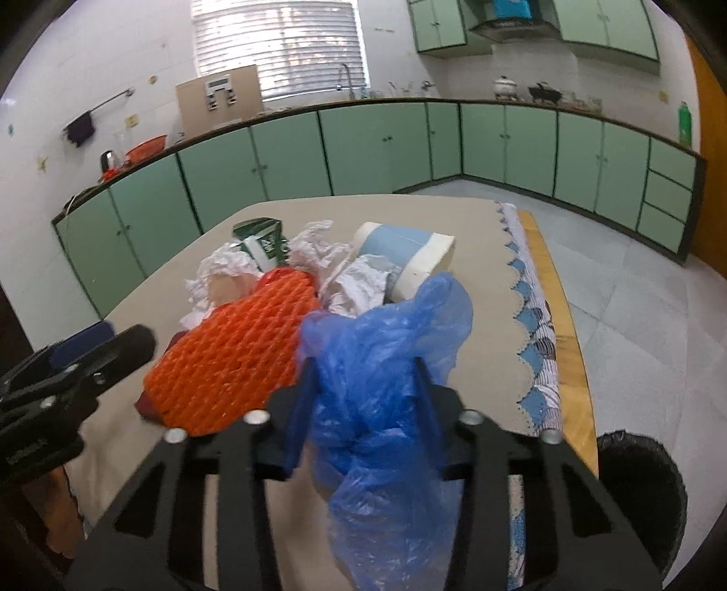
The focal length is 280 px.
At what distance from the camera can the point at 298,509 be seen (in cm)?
10.5

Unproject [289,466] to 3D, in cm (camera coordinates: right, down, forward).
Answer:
(-2.1, 4.6, 6.3)

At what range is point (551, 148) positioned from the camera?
1468 mm

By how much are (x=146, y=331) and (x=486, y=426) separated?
0.142 m

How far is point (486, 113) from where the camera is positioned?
69.21 inches

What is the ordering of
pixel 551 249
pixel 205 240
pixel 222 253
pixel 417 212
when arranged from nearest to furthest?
pixel 222 253, pixel 417 212, pixel 205 240, pixel 551 249

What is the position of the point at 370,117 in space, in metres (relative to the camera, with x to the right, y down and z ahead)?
(0.033, -1.205, 1.590)

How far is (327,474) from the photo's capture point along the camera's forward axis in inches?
3.94

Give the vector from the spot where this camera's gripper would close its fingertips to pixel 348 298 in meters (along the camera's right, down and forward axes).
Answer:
(-0.013, -0.035, 0.060)

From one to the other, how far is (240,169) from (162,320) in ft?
4.624

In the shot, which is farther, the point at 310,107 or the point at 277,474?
the point at 310,107

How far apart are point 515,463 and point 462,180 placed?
2.634 meters

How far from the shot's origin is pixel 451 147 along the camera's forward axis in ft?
6.918

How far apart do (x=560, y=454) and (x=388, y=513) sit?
0.068m

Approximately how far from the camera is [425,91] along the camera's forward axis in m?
2.210

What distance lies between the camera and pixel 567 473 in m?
0.048

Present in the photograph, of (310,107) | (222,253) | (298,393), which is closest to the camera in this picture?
(298,393)

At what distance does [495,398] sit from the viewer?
14.2 centimetres

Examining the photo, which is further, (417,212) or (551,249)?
(551,249)

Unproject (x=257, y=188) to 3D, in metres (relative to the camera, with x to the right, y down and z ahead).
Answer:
(-0.636, -0.636, 1.461)

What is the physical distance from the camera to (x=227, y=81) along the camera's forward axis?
116.6 centimetres

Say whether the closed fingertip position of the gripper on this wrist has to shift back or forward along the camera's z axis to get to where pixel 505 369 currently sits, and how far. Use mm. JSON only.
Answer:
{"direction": "forward", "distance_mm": 26}

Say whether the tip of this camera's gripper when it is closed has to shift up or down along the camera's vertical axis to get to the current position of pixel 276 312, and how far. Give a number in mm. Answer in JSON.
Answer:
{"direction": "up", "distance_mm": 27}

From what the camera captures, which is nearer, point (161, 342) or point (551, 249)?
point (161, 342)

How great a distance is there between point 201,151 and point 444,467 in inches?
65.16

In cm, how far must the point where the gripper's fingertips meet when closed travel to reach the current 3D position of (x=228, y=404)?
8.0

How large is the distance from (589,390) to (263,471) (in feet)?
0.668
